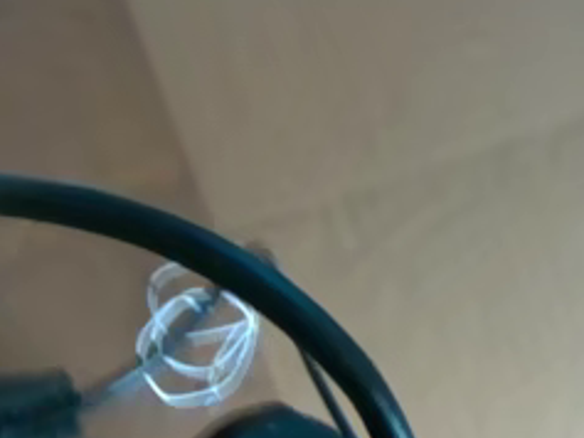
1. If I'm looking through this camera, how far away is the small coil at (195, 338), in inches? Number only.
32.1
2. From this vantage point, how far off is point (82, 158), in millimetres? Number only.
753
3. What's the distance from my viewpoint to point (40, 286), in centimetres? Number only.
63.1
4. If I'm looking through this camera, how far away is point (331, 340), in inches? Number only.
3.6
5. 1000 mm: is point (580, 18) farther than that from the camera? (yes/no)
No.
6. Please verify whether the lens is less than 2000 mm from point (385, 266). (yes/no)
Yes.
